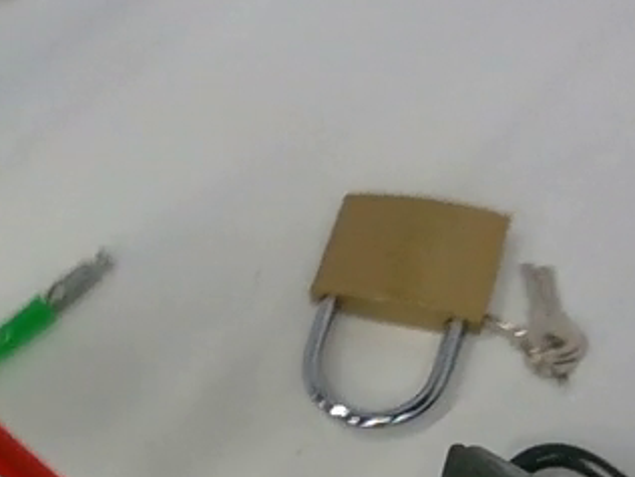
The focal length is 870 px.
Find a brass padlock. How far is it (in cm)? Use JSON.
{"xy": [410, 262], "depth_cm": 33.3}
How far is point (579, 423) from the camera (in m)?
0.30
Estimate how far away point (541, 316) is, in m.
0.32
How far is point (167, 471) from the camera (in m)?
0.33
